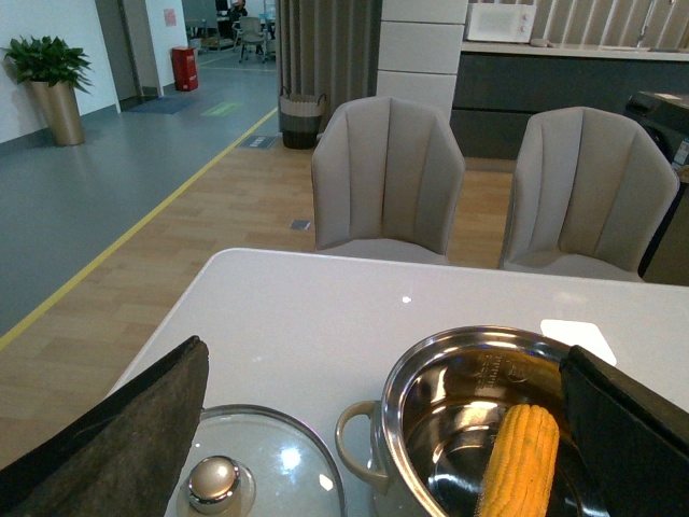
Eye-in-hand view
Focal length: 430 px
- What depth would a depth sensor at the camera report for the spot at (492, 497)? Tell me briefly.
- Estimated at 0.32 meters.
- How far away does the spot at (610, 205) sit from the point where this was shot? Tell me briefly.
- Close to 1.36 meters.
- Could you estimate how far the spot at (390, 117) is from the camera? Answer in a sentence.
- That's 1.39 meters.
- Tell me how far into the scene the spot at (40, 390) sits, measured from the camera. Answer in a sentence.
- Its depth is about 1.54 meters.
